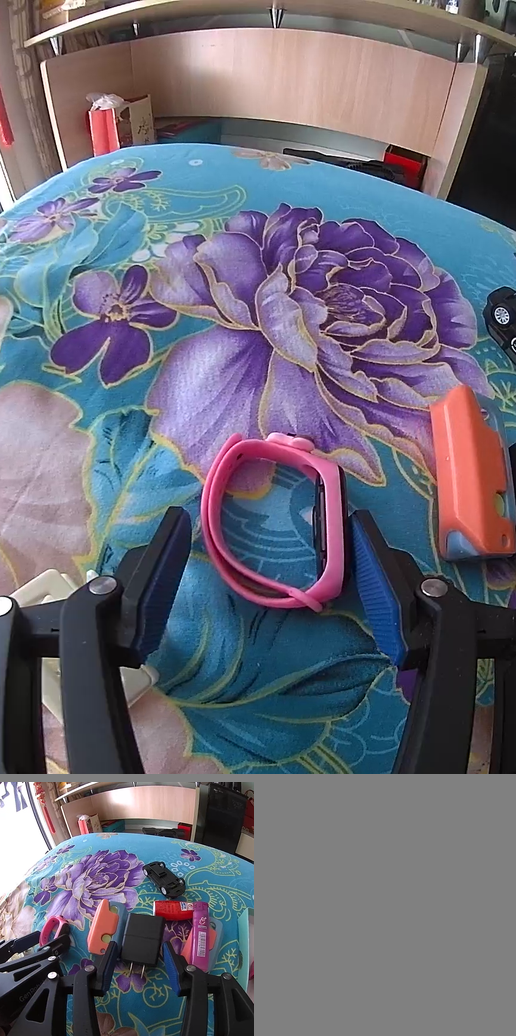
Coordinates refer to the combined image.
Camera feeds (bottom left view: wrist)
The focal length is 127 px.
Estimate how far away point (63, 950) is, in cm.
12.1
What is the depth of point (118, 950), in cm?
12.2
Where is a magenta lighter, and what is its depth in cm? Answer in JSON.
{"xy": [199, 935], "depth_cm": 11.7}
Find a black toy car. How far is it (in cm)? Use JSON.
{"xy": [164, 881], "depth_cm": 16.8}
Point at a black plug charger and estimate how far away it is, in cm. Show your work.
Location: (142, 935)
Edge pixels: (122, 942), (159, 949)
Size in pixels = sqrt((159 - 122)^2 + (949 - 942)^2) = 38 px
Physical size: about 3.7 cm
Depth = focal length * physical size / size in pixels = 127 * 3.7 / 38 = 12.4 cm
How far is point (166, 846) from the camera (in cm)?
25.5
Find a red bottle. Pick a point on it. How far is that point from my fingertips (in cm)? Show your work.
Where the fingertips would meet: pixel (139, 947), depth: about 12.9 cm
Red bottle: pixel (170, 909), depth: about 14.8 cm
Ahead = object depth - fingertip depth = 14.8 - 12.9 = 1.9 cm
Right of the fingertips: about 3.7 cm
Down from the fingertips: about -3.9 cm
Distance = sqrt(ahead^2 + right^2 + down^2) = sqrt(1.9^2 + 3.7^2 + (-3.9)^2) = 5.7 cm
